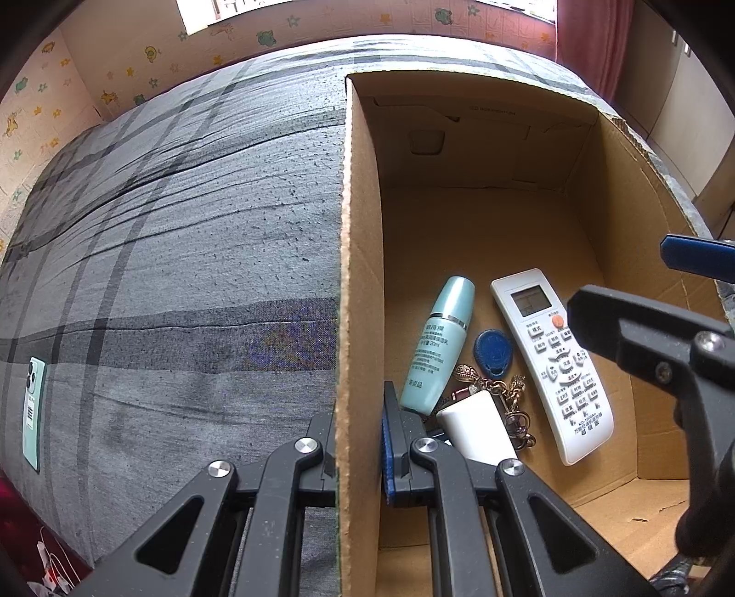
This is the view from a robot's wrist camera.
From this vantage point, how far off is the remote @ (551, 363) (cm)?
14.5 cm
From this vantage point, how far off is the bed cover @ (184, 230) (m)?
0.255 m
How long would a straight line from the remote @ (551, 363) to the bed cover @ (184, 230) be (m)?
0.354 m
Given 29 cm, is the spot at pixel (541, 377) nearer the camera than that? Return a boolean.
True
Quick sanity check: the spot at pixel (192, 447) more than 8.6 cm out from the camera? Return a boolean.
True
